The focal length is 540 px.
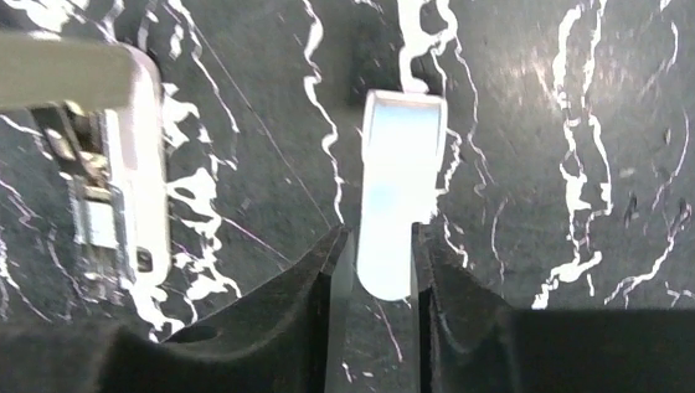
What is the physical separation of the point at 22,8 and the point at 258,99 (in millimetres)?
87

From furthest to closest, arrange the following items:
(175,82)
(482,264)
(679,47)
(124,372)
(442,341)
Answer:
(482,264)
(175,82)
(679,47)
(442,341)
(124,372)

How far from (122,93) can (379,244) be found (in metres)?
0.10

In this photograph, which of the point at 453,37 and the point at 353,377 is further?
the point at 353,377

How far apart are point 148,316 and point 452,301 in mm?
217

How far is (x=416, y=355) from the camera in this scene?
26.2cm

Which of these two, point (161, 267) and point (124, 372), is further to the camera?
point (161, 267)

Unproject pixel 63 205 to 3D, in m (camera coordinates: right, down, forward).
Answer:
(-0.119, 0.003, 0.242)

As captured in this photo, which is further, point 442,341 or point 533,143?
point 533,143

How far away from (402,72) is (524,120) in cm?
4.9

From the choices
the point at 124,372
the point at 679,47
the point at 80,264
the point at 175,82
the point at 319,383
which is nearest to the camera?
the point at 124,372

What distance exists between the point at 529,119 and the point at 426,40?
49 mm

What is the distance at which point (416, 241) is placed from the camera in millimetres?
128

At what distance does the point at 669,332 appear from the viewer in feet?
0.10

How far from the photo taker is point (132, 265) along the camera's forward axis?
228mm

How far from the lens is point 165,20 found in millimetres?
194

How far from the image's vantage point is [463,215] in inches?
8.61

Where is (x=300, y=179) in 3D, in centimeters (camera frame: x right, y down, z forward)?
(-1.8, -0.7, 22.0)

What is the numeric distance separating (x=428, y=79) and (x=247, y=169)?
0.266 ft

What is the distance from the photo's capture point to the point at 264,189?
8.86 inches

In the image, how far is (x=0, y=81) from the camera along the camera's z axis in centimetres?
12.6

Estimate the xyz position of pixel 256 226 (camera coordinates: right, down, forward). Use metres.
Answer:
(-0.038, 0.012, 0.235)

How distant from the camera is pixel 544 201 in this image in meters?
0.21
